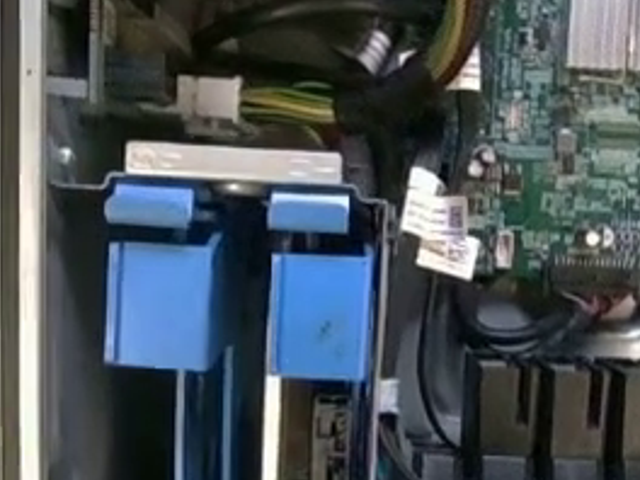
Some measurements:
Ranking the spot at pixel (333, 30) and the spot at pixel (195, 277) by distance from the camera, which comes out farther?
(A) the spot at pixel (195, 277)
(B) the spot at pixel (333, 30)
B
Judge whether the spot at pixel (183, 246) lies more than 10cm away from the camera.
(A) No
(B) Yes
B
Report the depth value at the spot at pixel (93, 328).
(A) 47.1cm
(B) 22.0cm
B
